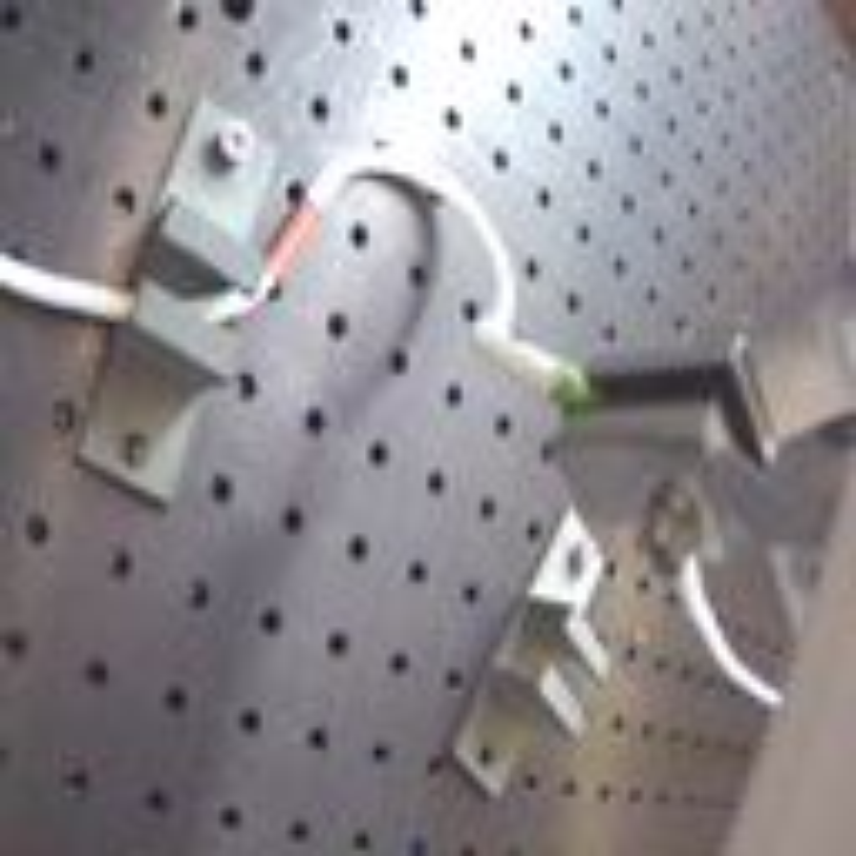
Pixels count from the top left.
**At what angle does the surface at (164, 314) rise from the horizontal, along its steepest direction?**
Around 6°

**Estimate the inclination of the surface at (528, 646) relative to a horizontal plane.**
Around 90°

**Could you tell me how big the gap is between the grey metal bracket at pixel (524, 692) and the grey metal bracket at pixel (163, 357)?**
Around 12.2 centimeters

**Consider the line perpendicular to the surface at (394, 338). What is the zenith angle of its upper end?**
Around 0°

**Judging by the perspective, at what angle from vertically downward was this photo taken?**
Around 35°

